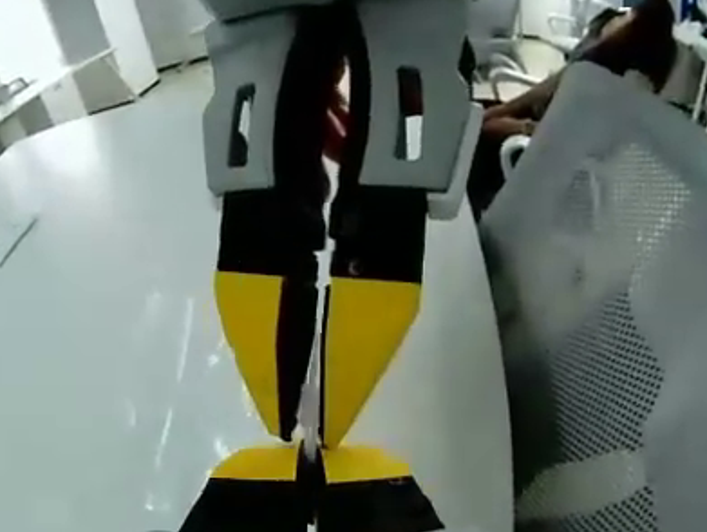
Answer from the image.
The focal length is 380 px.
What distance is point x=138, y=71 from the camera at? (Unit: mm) Roughly 3538 mm.
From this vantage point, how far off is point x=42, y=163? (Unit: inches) The camera is 23.9 in from point x=42, y=163.
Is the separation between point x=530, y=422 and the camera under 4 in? no
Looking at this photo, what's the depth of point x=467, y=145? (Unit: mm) I'd say 92 mm.
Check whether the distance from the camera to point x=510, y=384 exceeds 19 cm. yes
